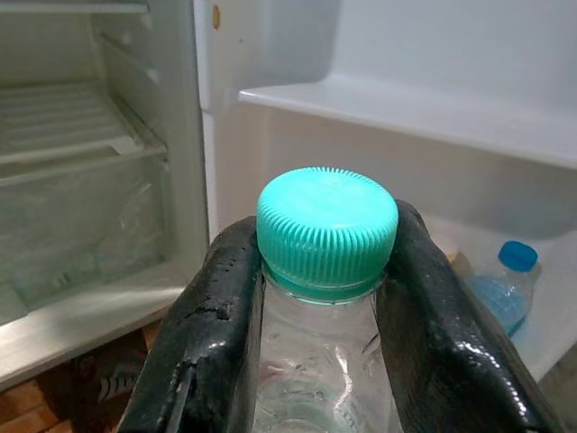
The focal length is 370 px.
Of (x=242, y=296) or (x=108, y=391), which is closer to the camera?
(x=242, y=296)

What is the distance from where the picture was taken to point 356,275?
0.071 m

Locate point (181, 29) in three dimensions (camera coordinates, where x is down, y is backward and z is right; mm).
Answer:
(-174, -338, -98)

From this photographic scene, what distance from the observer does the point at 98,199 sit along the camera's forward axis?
0.510 meters

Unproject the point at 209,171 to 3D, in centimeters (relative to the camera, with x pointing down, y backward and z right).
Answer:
(-3.8, -32.5, -6.9)

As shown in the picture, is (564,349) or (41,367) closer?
(564,349)

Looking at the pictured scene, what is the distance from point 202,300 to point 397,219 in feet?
0.141

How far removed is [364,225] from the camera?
69 mm

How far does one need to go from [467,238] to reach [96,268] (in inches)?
20.65

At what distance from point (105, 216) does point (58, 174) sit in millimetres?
93

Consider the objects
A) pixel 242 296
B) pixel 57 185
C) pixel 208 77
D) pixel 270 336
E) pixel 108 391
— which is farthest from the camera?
pixel 108 391

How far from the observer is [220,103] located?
11.37 inches

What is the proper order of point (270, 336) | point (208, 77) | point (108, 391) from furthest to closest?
point (108, 391) → point (208, 77) → point (270, 336)

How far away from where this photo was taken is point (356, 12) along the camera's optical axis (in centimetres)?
27.9

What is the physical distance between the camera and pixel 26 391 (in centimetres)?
51.9

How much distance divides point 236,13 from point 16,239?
0.419 m

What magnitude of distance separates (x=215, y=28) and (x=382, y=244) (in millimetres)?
250

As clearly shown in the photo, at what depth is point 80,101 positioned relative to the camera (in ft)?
1.769

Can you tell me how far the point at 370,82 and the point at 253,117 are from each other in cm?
10.1

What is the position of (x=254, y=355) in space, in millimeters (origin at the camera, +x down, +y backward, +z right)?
(26, -66, -6)

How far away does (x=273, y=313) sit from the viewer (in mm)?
84

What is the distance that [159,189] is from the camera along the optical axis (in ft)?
1.822

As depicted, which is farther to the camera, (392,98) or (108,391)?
(108,391)
